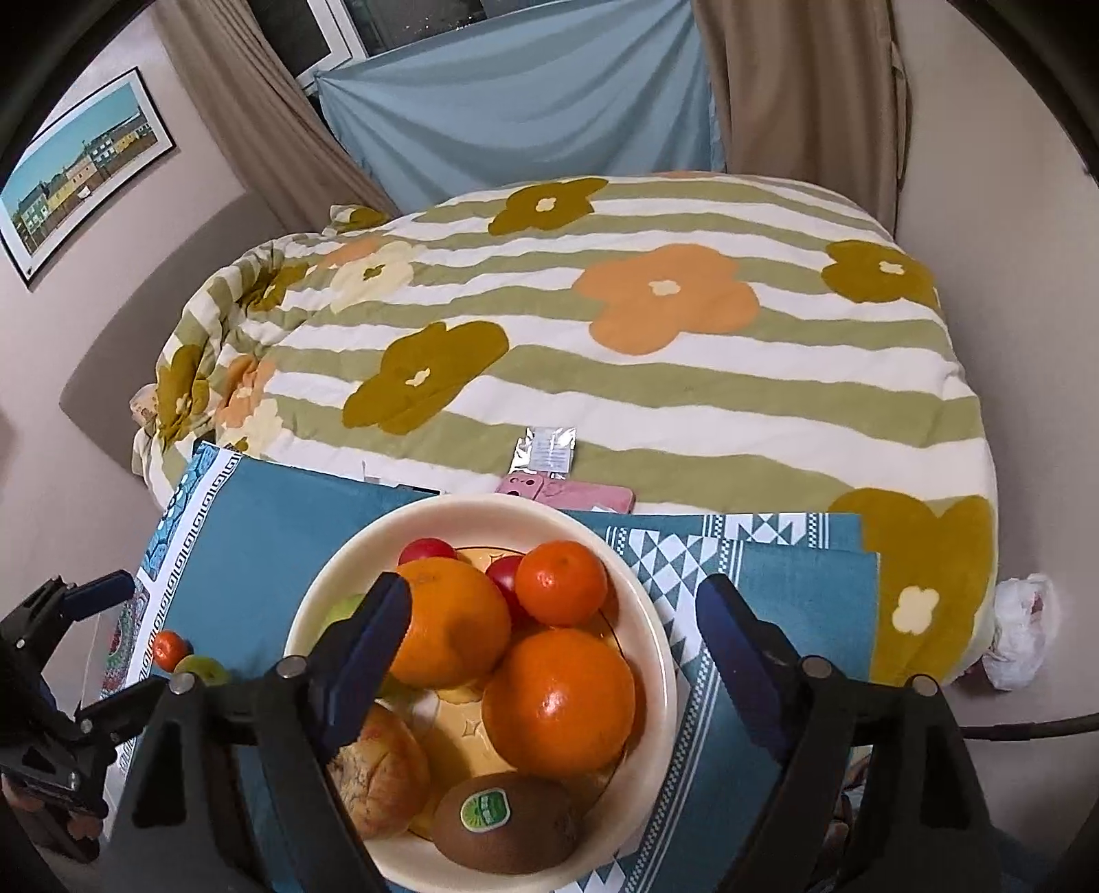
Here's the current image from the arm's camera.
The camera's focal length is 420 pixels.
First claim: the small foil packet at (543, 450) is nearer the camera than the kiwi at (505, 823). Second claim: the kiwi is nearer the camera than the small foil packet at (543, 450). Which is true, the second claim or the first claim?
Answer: The second claim.
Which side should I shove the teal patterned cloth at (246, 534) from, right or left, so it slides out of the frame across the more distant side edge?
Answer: Left.
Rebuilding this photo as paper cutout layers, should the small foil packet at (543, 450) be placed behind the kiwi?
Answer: Yes.
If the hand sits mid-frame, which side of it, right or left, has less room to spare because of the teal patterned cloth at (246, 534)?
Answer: Left.
